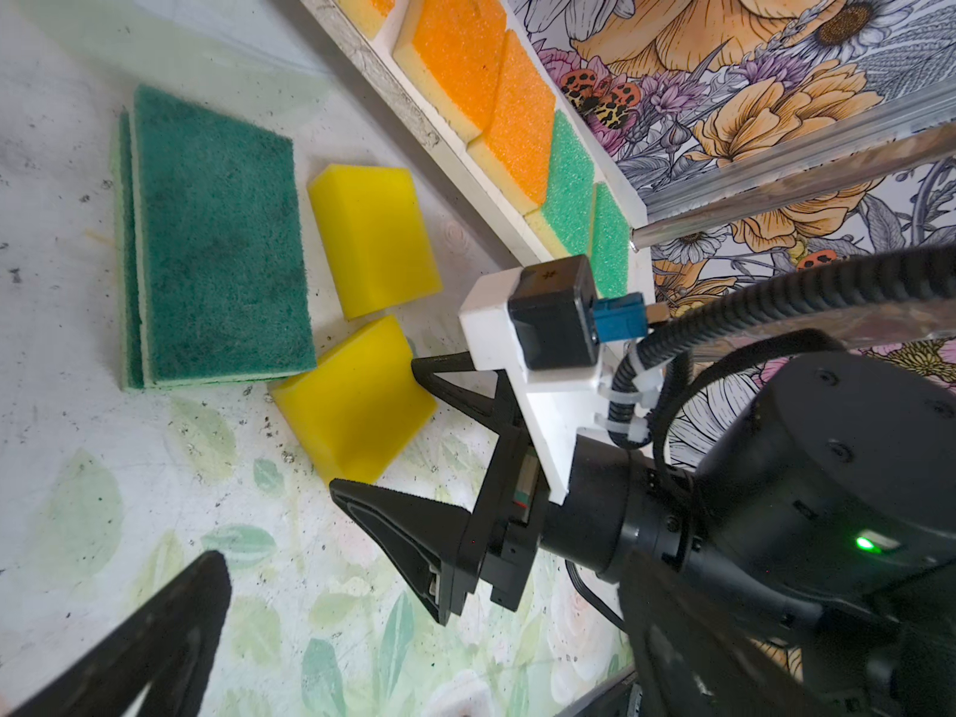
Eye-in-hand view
Operator: Someone behind the camera has a finger on the orange sponge at 511,150. Should I tell them to slide it left or right to reach the dark green sponge at 224,315?
A) right
B) left
Robot: B) left
Operator: At a constant speed, which of the dark green sponge at 224,315 or the orange sponge at 511,150 would the camera reach later if heading straight for it?
A) the dark green sponge
B) the orange sponge
Robot: B) the orange sponge
Operator: After a horizontal mirror of the image, is the yellow foam sponge at 355,409 found to the left or right of the orange sponge at 511,150?
A) right
B) left
Robot: A) right
Operator: A shout from the camera bounces off each object. Which of the dark green sponge at 224,315 or the orange sponge at 511,150 sends its echo back quicker?
A) the dark green sponge
B) the orange sponge
Robot: A) the dark green sponge
Operator: Which way should the dark green sponge at 224,315 slide to reach the nearer side edge of the photo, left or right?
A) left
B) right
Robot: A) left
